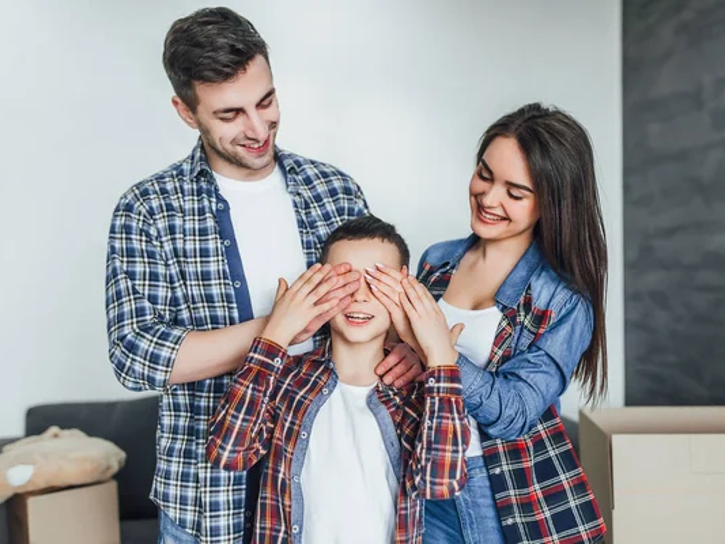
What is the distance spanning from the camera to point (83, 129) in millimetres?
3008

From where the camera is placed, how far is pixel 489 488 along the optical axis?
4.91ft

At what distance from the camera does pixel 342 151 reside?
315 centimetres

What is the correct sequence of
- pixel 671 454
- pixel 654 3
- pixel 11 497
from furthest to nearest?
pixel 654 3 > pixel 11 497 > pixel 671 454

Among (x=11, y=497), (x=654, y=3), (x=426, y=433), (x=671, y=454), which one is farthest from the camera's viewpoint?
(x=654, y=3)

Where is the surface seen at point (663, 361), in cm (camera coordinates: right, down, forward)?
(111, 33, 303)

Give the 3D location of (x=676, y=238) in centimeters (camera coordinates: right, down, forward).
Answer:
(111, -12, 288)

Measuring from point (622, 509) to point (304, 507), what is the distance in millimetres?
883

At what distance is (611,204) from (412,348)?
6.96 ft

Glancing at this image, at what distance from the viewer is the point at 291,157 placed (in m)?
1.65

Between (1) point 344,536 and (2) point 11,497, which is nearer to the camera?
(1) point 344,536

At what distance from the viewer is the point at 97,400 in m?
3.10

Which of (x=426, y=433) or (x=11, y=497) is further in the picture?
(x=11, y=497)

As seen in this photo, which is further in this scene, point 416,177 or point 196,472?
point 416,177

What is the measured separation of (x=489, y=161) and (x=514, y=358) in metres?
0.38

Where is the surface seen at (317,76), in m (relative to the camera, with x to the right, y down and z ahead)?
(-0.17, -0.75, 3.10)

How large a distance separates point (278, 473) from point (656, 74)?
228 centimetres

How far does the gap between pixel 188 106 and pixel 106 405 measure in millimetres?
1810

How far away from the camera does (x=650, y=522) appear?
6.19ft

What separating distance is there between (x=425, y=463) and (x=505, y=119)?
27.2 inches

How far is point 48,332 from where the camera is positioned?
3.05m

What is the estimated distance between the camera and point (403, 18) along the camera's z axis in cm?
314

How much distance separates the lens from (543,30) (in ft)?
10.6
